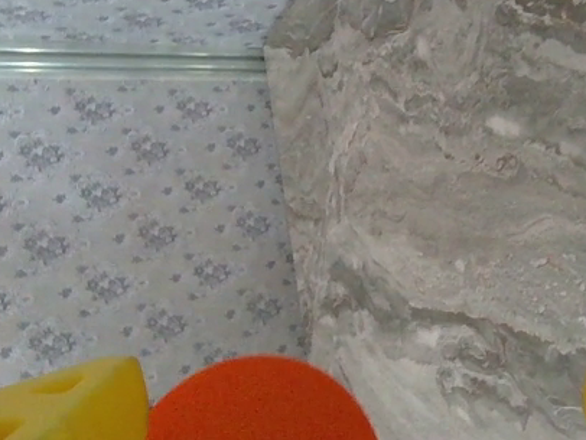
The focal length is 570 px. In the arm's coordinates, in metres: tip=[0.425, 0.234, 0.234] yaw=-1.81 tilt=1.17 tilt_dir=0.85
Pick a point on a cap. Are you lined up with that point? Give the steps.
Cap: pixel (256, 437)
Spot straight below the gripper: right of the image
Error right in the image ≈ -0.020 m
Error up in the image ≈ -0.015 m
Image right, in the arm's axes = (cos(yaw), sin(yaw)) = (cos(-1.81), sin(-1.81)) = (-0.237, -0.972)
Image up, in the arm's axes = (-sin(yaw), cos(yaw)) = (0.972, -0.237)
Move = error right × image right + error up × image up = -0.020 × (-0.237, -0.972) + (-0.015) × (0.972, -0.237) = (-0.010, 0.023) m
Target = tip + move = (0.425, 0.234) + (-0.010, 0.023) = (0.415, 0.257) m
Length of the move = √((-0.010)² + 0.023²) = 0.025 m
Lined up (within 0.02 m)? 0.025 ≥ 0.02, so no
